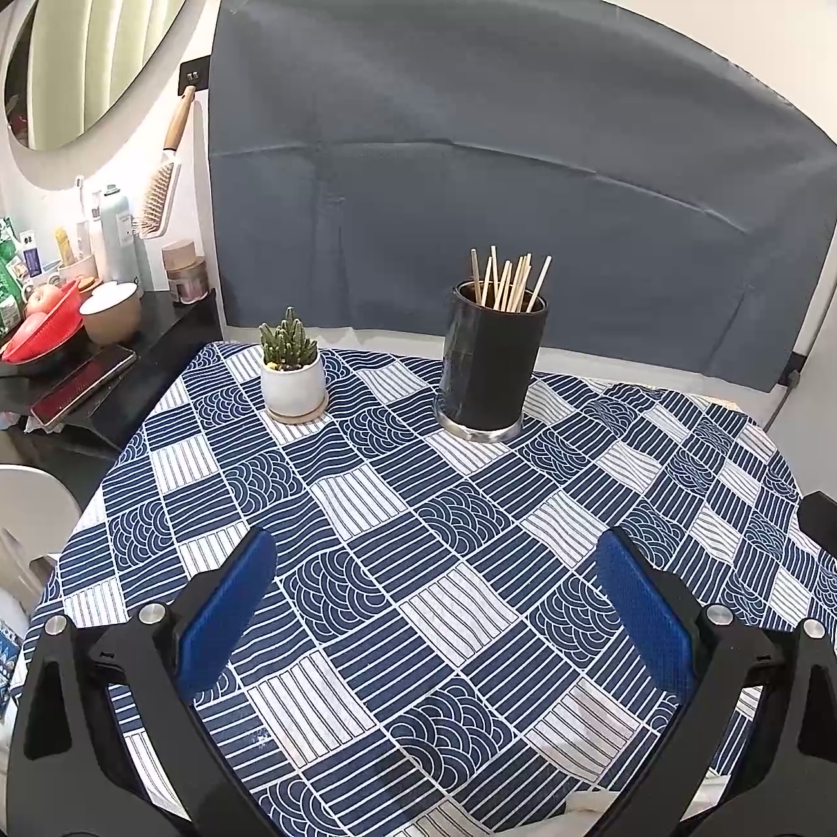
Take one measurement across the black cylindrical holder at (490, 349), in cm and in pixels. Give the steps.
True size ≈ 9.9 cm
Edge pixels: (443, 355), (532, 370)
Size in pixels = sqrt((532 - 443)^2 + (370 - 355)^2) = 90 px
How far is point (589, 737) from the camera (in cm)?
21.2
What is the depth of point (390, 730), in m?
0.214
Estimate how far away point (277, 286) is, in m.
0.584
